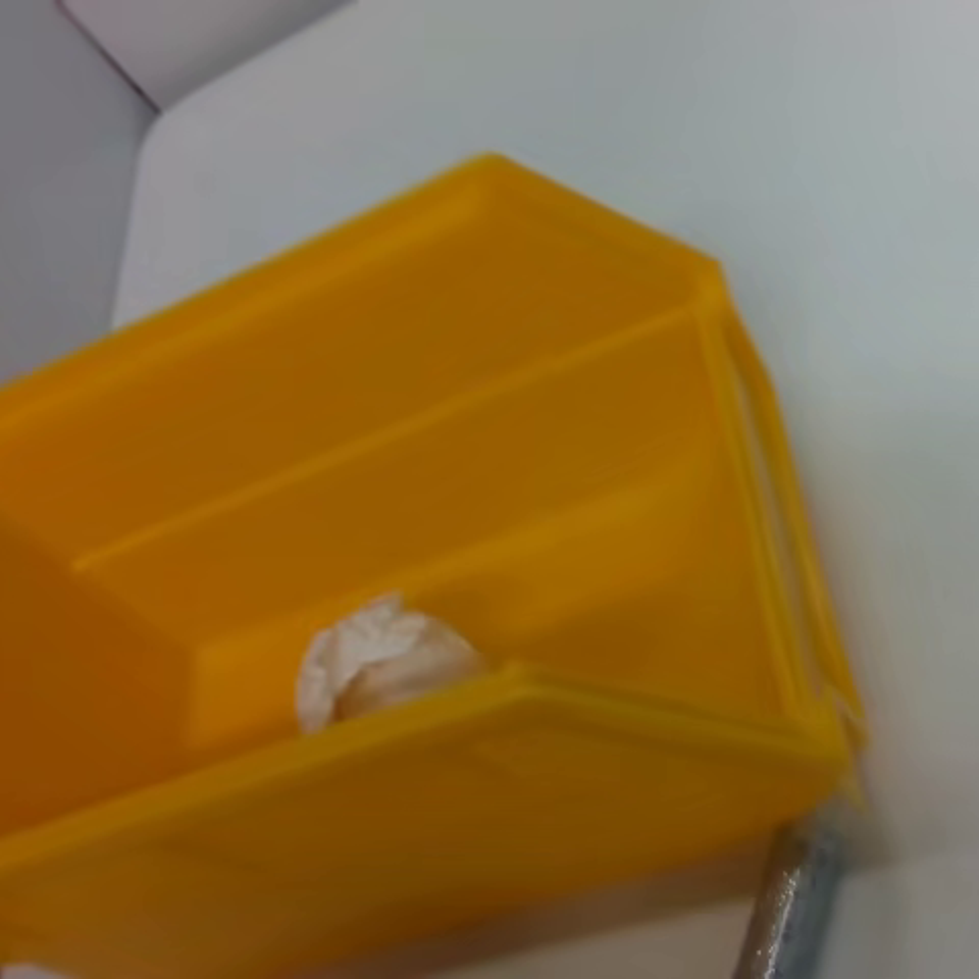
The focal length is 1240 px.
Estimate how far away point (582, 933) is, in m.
0.305
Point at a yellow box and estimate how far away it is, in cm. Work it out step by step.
Pixel: (488, 402)
Opposite edges: (228, 282), (415, 935)
Apparent size = sqrt((415 - 228)^2 + (935 - 282)^2) = 679 px
True size: about 17.0 cm
Depth = focal length * true size / apparent size = 1240 * 17.0 / 679 = 31.0 cm
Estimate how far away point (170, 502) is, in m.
0.358
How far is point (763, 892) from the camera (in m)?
0.277
